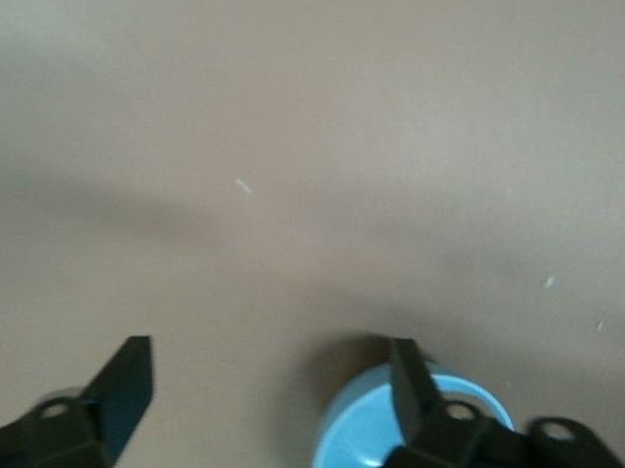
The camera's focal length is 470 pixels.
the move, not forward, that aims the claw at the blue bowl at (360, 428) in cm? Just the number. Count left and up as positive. -5.2, -11.6
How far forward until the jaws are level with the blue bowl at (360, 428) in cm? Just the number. 15.5
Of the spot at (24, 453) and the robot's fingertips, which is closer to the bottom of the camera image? the spot at (24, 453)
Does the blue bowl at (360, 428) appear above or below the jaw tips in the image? below
